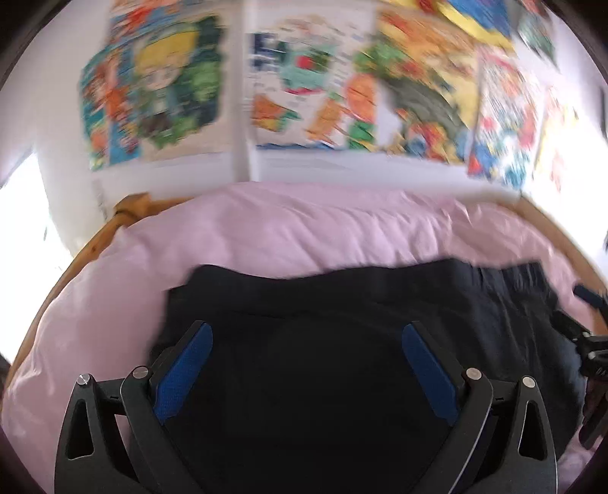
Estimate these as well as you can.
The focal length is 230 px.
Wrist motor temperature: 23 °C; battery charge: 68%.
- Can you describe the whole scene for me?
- A dark piece of cloth is spread out on pink bedding with a wooden frame around it. Colourful pictures hang on the white wall behind, and gripper parts show along the bottom and right edges.
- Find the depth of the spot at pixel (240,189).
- 42.6 cm.
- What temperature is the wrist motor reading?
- The wrist motor is reading 23 °C.
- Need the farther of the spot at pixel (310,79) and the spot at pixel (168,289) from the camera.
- The spot at pixel (310,79).
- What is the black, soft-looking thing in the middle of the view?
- A piece of black fabric, possibly clothing.
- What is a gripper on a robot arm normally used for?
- It is used to grasp, hold and move objects.
